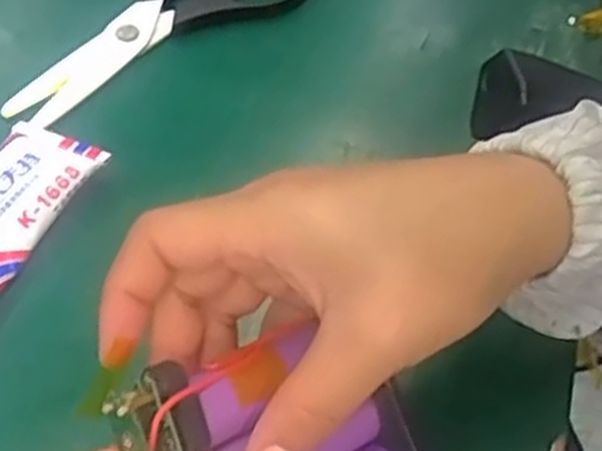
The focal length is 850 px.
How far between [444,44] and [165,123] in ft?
0.52

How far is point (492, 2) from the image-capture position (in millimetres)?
469

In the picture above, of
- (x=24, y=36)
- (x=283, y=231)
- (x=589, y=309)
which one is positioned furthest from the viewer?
(x=24, y=36)

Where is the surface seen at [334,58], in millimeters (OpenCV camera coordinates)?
(17, -87, 434)

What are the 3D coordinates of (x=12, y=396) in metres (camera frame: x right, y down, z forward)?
(-0.110, 0.065, 0.324)

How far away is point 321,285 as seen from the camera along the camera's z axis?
0.24 m

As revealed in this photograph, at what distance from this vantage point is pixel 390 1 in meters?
0.46

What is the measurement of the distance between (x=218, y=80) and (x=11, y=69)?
4.03 inches

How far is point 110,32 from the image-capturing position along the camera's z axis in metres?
0.42

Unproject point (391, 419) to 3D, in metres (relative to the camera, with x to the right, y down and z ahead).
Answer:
(0.030, 0.064, 0.290)

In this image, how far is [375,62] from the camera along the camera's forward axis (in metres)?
0.44

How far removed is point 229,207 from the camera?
0.806 ft

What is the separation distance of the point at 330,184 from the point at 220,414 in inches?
2.97

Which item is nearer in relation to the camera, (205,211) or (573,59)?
(205,211)

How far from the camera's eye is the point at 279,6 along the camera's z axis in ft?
1.45

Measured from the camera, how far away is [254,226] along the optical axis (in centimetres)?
24.1

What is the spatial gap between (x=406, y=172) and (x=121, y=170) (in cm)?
17.1

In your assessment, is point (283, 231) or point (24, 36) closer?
point (283, 231)

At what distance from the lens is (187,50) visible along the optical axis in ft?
1.37

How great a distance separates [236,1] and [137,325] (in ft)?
0.77

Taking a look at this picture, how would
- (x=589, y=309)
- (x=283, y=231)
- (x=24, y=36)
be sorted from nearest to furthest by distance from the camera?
(x=283, y=231) → (x=589, y=309) → (x=24, y=36)

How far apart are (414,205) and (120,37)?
23.0 centimetres
